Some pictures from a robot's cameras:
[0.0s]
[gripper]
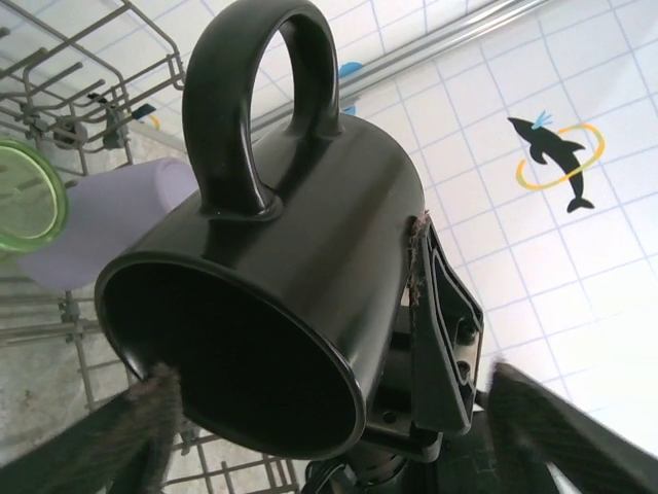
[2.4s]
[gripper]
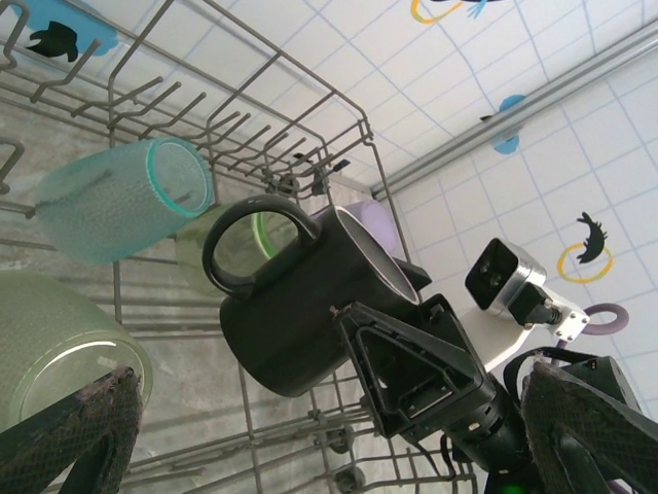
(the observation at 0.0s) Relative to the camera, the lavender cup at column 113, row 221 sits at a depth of 0.276 m.
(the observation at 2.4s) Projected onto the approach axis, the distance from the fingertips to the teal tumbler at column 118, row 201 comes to 0.162 m.
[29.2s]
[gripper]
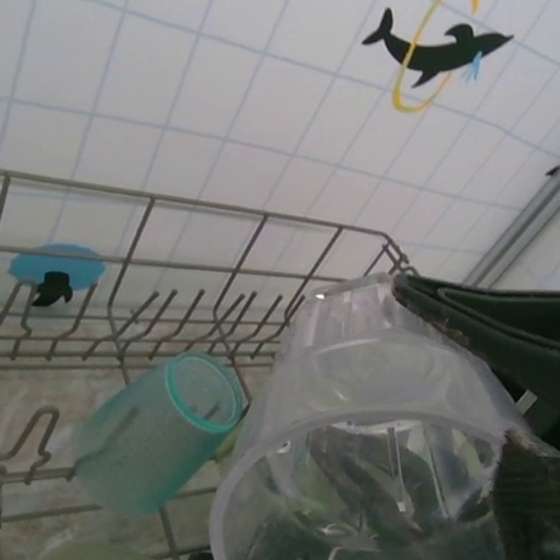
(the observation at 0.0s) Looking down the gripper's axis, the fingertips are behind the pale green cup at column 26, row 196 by 0.147 m.
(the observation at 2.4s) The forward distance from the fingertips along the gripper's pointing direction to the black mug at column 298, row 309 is 0.112 m.
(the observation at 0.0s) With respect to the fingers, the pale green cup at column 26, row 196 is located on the left.
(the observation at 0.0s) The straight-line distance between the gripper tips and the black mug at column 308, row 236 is 0.037 m.
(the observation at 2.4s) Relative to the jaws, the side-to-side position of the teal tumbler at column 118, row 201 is 0.131 m left.
